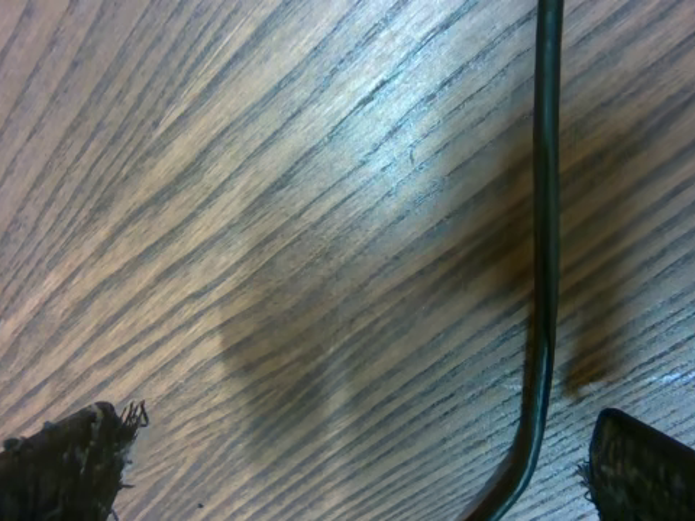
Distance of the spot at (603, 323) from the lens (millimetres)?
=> 103 mm
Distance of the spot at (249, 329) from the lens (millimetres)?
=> 131 mm
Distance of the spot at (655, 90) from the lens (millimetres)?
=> 89 mm
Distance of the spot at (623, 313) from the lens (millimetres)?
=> 101 mm
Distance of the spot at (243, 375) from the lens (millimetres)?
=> 136 mm
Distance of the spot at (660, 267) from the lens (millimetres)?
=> 97 mm
